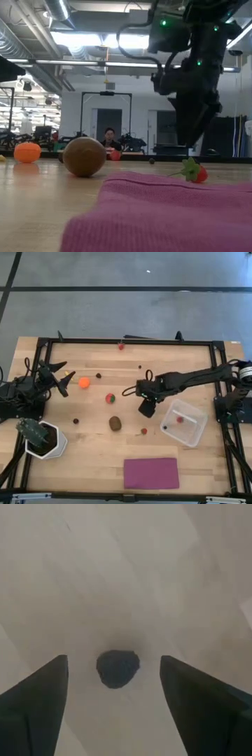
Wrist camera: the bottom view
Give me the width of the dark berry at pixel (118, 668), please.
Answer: 2.6 centimeters
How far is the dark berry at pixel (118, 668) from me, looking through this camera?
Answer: 14.2 centimeters
